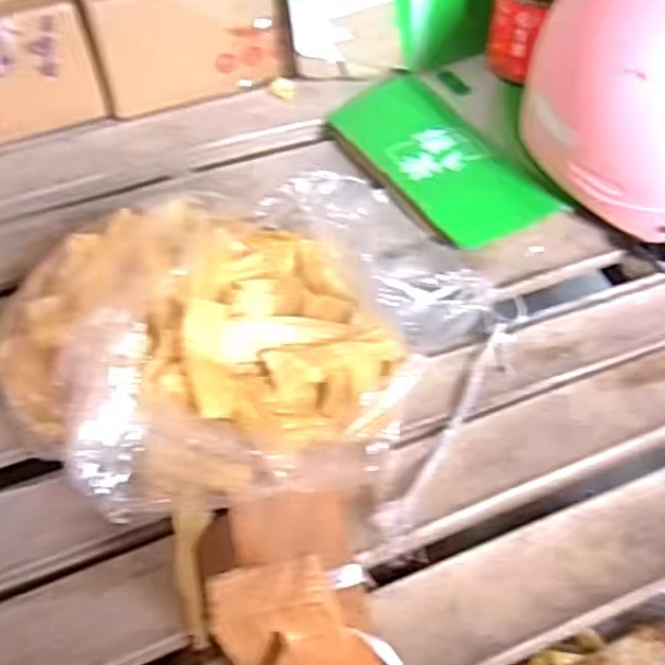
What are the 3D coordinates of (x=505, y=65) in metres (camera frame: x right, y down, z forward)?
(0.150, -0.231, 0.676)

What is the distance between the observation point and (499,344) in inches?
20.34

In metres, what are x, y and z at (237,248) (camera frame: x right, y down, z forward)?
(-0.059, -0.054, 0.516)

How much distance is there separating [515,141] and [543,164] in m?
0.043

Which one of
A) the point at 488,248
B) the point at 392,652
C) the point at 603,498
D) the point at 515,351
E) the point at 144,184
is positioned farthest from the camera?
the point at 144,184

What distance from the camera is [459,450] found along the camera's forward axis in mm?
468

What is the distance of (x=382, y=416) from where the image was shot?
475 mm

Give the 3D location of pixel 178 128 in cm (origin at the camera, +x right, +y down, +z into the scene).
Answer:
(-12.7, -17.1, 68.3)

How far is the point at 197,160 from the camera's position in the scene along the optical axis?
66.9 cm

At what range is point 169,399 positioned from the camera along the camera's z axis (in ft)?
1.456

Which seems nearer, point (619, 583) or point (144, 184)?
point (619, 583)

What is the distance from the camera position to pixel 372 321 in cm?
49.6

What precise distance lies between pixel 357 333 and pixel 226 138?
27.5cm

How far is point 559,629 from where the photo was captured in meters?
0.405

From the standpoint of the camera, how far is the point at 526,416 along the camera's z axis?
1.579 ft

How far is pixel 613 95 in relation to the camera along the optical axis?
527 millimetres

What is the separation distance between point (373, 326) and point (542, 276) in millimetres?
149

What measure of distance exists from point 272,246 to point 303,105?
0.686 ft

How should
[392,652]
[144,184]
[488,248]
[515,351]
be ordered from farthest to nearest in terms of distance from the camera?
[144,184] → [488,248] → [515,351] → [392,652]

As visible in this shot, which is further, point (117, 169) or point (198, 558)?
point (117, 169)

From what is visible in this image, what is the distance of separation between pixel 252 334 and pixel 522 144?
298 millimetres

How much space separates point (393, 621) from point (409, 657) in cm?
1.9

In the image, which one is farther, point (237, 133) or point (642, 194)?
point (237, 133)
